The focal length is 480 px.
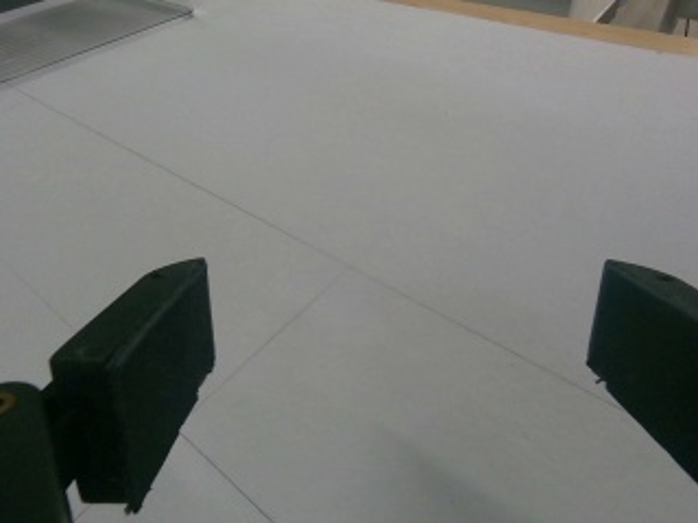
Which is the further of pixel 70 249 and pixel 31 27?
pixel 31 27

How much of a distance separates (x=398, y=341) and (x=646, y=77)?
274 mm

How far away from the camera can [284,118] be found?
304mm

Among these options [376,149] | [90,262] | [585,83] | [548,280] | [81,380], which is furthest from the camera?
[585,83]

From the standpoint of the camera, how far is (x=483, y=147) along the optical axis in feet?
0.873

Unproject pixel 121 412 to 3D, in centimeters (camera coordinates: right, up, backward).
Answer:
(-3.1, -2.0, -6.4)

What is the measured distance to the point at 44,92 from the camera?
1.164 ft

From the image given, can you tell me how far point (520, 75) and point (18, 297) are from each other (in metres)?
0.323

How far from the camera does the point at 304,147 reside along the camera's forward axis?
27.9 centimetres

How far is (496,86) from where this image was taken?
31.7 centimetres

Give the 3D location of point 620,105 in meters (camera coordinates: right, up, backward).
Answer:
(0.169, 0.097, -0.290)

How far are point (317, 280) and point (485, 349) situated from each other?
0.243ft

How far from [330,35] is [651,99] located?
0.249m

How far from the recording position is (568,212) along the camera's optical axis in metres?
0.223

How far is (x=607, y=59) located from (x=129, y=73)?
1.181ft

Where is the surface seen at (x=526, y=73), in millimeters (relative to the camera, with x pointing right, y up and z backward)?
(124, 132, -327)

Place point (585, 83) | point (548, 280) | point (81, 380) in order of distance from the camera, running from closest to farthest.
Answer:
point (81, 380) → point (548, 280) → point (585, 83)

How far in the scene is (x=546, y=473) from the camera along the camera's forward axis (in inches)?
5.52

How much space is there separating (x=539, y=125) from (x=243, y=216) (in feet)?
0.595

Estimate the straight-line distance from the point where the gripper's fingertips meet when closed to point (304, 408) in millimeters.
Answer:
70

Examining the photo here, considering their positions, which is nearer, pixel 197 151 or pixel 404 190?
pixel 404 190

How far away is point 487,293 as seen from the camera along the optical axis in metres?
0.191

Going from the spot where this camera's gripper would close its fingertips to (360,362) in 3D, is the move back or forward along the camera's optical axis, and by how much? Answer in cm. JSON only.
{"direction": "forward", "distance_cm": 6.0}

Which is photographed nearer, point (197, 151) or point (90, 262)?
point (90, 262)

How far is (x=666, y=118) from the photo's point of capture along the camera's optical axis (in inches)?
10.86

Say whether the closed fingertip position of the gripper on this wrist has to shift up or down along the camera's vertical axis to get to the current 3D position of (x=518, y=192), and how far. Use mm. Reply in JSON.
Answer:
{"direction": "up", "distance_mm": 41}

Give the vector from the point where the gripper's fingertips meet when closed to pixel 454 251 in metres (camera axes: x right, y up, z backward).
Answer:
(0.036, 0.011, -0.097)
